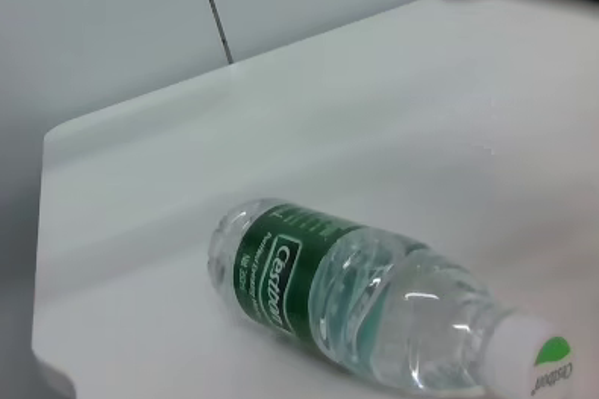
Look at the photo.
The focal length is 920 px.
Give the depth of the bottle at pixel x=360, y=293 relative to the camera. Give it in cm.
38.2 centimeters

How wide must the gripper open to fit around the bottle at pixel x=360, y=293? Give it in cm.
6.0 centimeters

